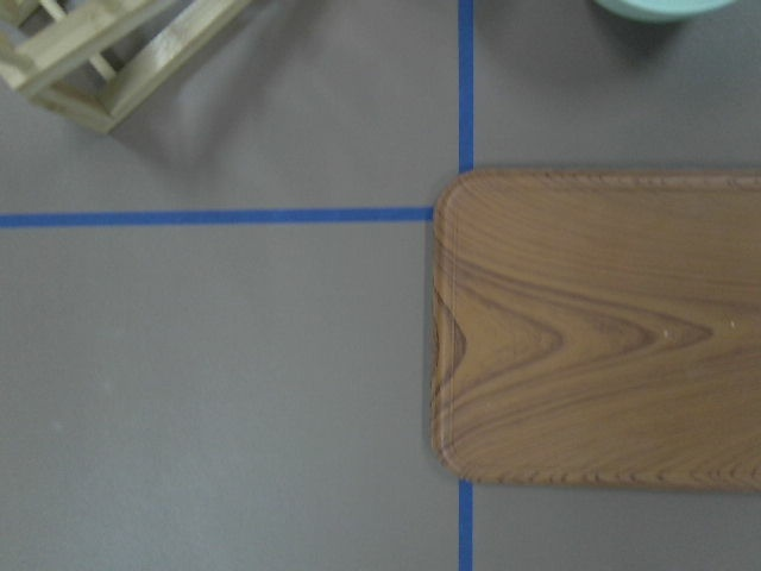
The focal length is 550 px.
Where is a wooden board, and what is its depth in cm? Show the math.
Pixel: (598, 296)
Endpoints: (596, 484), (597, 172)
Size in pixels = √((597 - 596)² + (484 - 172)²) = 312 px
True size ≈ 21.1 cm
Distance from the camera = focal length × true size / size in pixels = 550 × 21.1 / 312 = 37.2 cm
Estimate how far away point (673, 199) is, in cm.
36.3
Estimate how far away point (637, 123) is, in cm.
37.2
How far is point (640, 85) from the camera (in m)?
0.371
